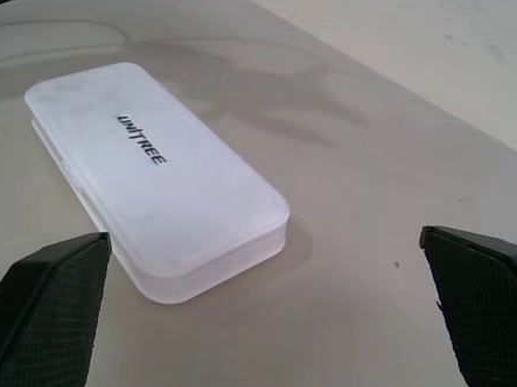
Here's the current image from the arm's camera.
What would you say the width of the case is? Write numbers in words.
=> Nine centimetres.
Quick one: depth of the case? Write numbers in words.
=> Twenty-five centimetres.
